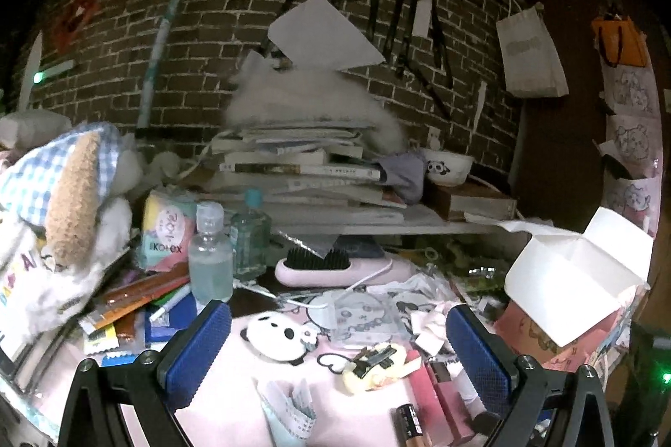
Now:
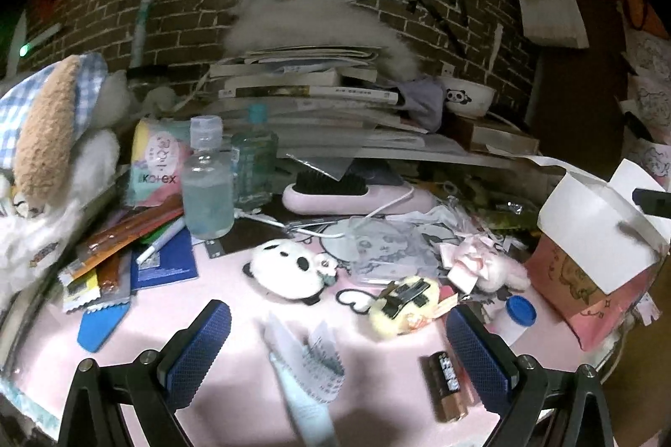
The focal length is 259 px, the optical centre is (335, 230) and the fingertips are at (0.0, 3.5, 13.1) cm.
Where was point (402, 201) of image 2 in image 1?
[381, 273]
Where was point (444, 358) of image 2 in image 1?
[410, 408]
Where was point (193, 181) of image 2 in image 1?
[198, 259]
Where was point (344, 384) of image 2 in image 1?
[317, 426]
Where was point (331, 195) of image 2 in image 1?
[317, 270]
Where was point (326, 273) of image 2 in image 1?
[308, 341]
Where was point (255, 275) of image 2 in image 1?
[250, 340]
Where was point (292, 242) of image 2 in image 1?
[281, 314]
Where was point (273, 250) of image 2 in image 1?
[265, 321]
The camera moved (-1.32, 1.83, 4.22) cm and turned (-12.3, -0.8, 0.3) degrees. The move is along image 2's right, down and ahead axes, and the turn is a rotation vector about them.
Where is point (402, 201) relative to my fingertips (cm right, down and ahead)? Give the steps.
Same point in image 1: (381, 273)
Lens distortion: small
With the camera's turn undone = (381, 273) rotated by (12.3, 0.8, -0.3) degrees = (384, 217)
Shift in x = 384 - 402 = -18 px
Pixels from centre = 384 - 335 = 49 px
Depth = (focal length · move right - pixels from centre · move ahead) / shift = (259 · (-1.32) - 49 · 4.22) / (-18) = (-341.88 - 206.78) / (-18) = -548.66 / (-18) = 30.5 cm
Right of the camera ≈ 8.1 cm
Down from the camera ≈ -3.5 cm
Offset = (right, down, depth) - fingertips = (8.1, -3.5, 30.5) - (0.0, 3.5, 13.1) = (8.1, -7.0, 17.4) cm
Between the fingers? no
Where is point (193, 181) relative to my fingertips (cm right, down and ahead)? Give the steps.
Same point in image 1: (198, 259)
Lens distortion: too large to triangulate
Depth ≈ 18.1 cm
Right of the camera ≈ -11.3 cm
Down from the camera ≈ -3.9 cm
Offset = (right, down, depth) - fingertips = (-11.3, -3.9, 18.1) - (0.0, 3.5, 13.1) = (-11.3, -7.4, 5.0) cm
Between the fingers? no
